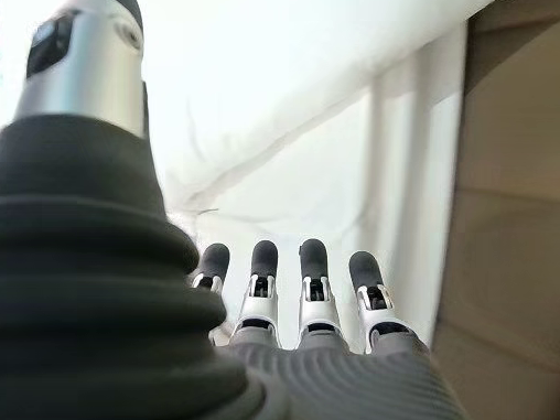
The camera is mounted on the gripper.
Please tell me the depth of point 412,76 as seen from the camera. 47.6 cm.
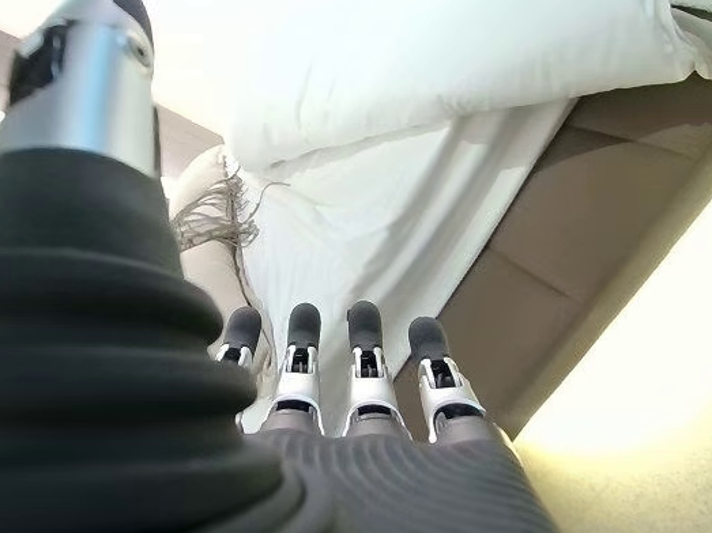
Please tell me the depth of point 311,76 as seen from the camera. 82.7 cm.
